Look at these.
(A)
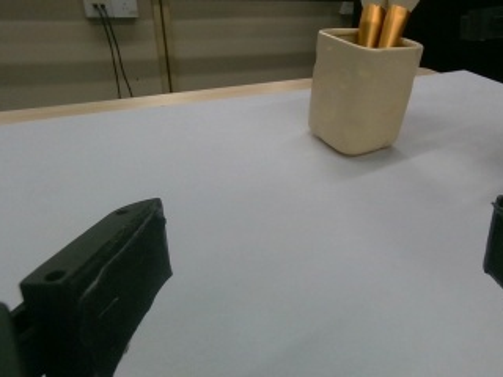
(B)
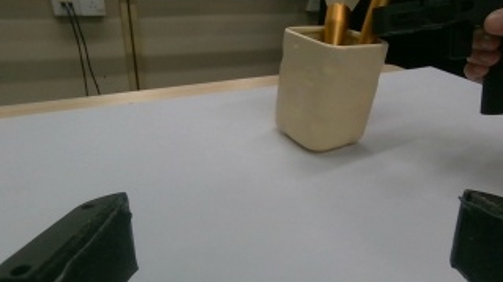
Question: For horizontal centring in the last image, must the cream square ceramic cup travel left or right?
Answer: left

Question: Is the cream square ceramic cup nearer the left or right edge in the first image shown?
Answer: right

